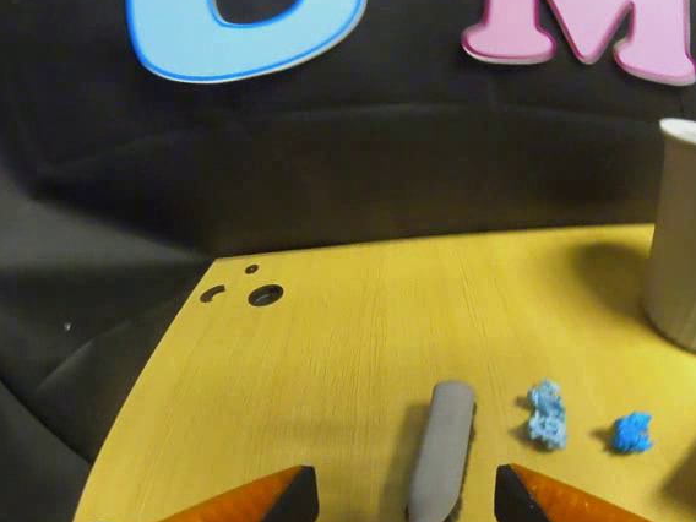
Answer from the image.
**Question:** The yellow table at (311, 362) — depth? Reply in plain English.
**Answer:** Roughly 402 millimeters.

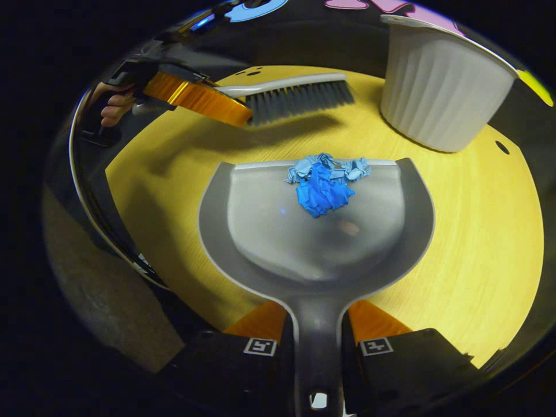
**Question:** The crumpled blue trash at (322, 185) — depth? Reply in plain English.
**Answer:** Roughly 176 millimeters.

